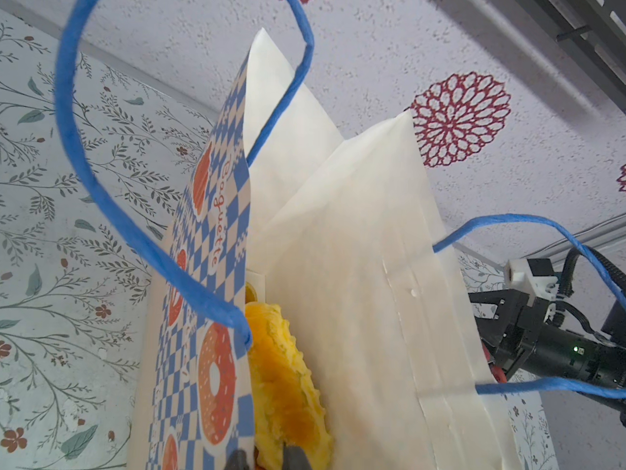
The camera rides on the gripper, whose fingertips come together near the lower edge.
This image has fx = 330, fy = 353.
(1) I need the distance between the fingertips and the paper bag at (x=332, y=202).
Solution: About 9.4 inches.
